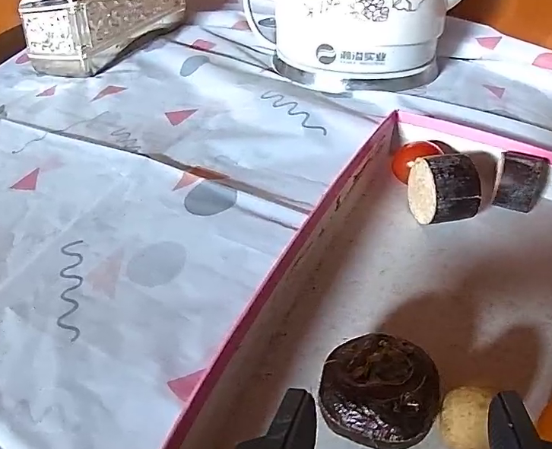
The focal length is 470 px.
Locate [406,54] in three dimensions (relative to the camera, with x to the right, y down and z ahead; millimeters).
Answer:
(99, -140, 352)

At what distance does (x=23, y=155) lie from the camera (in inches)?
12.68

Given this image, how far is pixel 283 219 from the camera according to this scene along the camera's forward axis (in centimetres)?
24.2

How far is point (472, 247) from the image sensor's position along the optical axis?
217 mm

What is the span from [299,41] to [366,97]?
74mm

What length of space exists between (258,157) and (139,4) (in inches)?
11.42

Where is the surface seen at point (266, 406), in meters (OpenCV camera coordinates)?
(-0.005, 0.064, 0.159)

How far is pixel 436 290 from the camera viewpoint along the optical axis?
19.7 cm

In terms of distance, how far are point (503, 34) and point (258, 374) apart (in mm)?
435

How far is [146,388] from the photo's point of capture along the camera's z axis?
171 mm

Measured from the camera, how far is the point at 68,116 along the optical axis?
36.6 cm

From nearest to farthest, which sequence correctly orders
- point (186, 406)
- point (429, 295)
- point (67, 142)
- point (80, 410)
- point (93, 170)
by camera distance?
point (186, 406) < point (80, 410) < point (429, 295) < point (93, 170) < point (67, 142)

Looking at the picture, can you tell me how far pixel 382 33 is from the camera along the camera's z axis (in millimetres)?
335

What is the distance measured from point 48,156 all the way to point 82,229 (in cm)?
10.5

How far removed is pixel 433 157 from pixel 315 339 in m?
0.108

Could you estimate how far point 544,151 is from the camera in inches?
9.45

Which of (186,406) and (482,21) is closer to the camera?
(186,406)

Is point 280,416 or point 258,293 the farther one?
point 258,293

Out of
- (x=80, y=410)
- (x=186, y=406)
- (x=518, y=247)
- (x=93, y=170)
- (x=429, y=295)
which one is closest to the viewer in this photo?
(x=186, y=406)

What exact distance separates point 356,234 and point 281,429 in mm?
142

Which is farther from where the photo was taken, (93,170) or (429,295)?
(93,170)

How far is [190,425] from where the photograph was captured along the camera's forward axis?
0.132 meters

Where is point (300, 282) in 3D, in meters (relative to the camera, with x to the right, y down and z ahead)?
(0.010, 0.024, 0.195)
